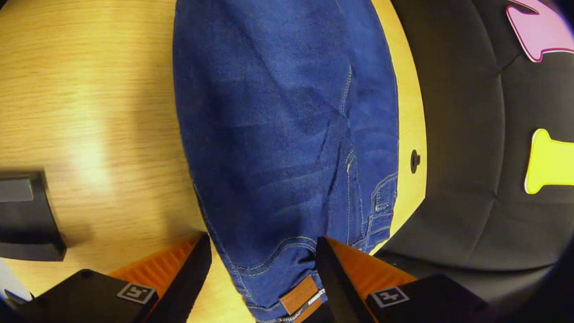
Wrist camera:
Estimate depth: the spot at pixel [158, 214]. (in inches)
4.6in
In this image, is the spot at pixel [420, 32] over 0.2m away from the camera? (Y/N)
Y
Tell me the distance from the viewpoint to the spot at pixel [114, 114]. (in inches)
3.7in
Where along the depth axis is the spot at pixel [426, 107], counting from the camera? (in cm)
48.9cm
